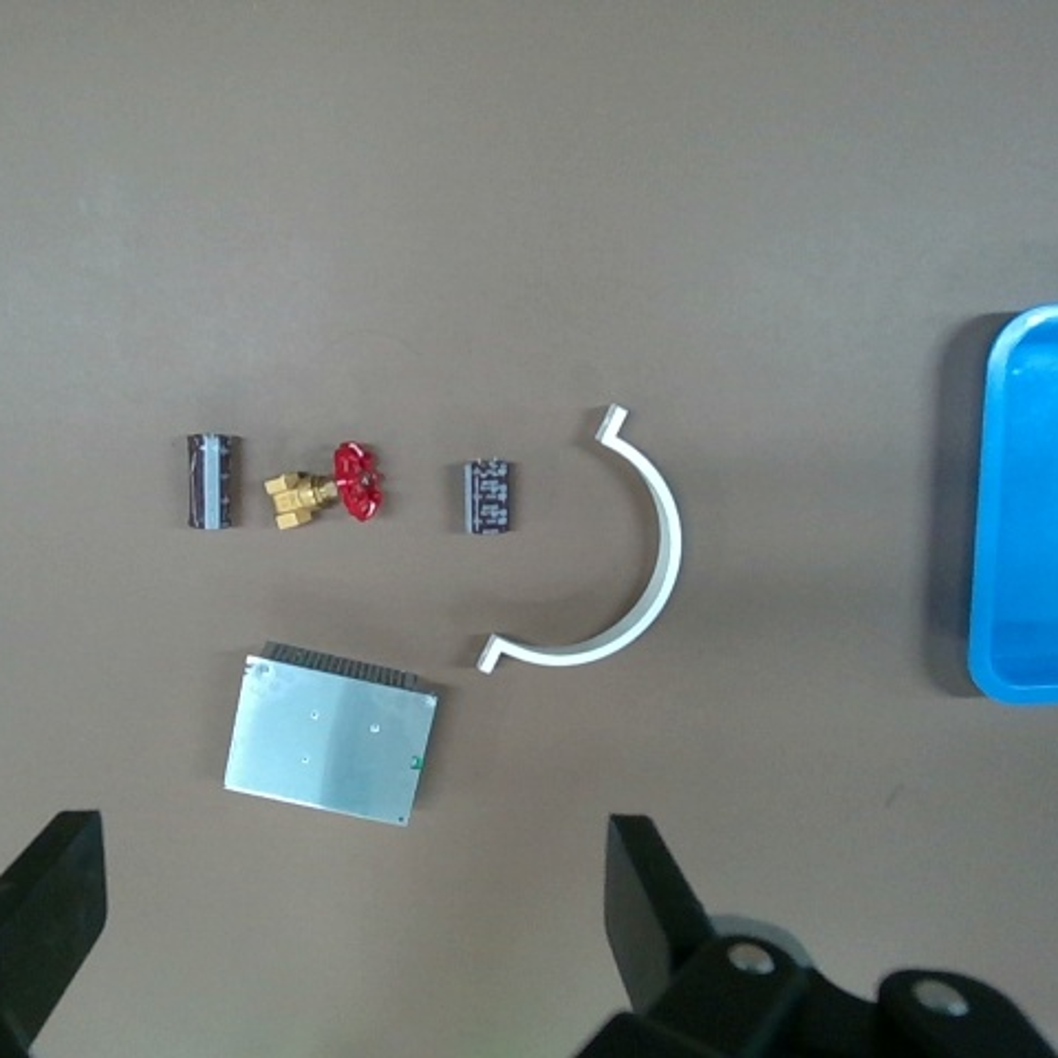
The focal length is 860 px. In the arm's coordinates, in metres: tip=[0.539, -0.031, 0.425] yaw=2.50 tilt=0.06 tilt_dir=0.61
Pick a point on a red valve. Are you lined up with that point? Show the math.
Red valve: at (353, 468)
Spot straight below the gripper: (404, 541)
Offset right in the image ≈ -0.031 m
Offset up in the image ≈ 0.052 m
Image right, in the arm's axes = (cos(yaw), sin(yaw)) = (cos(2.50), sin(2.50)) = (-0.801, 0.598)
Image up, in the arm's axes = (-sin(yaw), cos(yaw)) = (-0.598, -0.801)
Move = offset right × image right + offset up × image up = -0.031 × (-0.801, 0.598) + 0.052 × (-0.598, -0.801) = (-0.006, -0.060) m
Goal = tip + move = (0.539, -0.031) + (-0.006, -0.060) = (0.533, -0.091) m
Distance to move = √((-0.006)² + (-0.060)²) = 0.060 m
Lined up (within 0.02 m)? 0.060 ≥ 0.02, so no
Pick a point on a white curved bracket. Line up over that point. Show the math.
White curved bracket: at (653, 600)
Spot straight below the gripper: (404, 541)
Offset right in the image ≈ 0.167 m
Offset up in the image ≈ -0.041 m
Image right, in the arm's axes = (cos(yaw), sin(yaw)) = (cos(2.50), sin(2.50)) = (-0.801, 0.598)
Image up, in the arm's axes = (-sin(yaw), cos(yaw)) = (-0.598, -0.801)
Move = offset right × image right + offset up × image up = 0.167 × (-0.801, 0.598) + (-0.041) × (-0.598, -0.801) = (-0.109, 0.133) m
Goal = tip + move = (0.539, -0.031) + (-0.109, 0.133) = (0.430, 0.102) m
Distance to move = √((-0.109)² + 0.133²) = 0.172 m
Lined up already (within 0.02 m)? 0.172 ≥ 0.02, so no
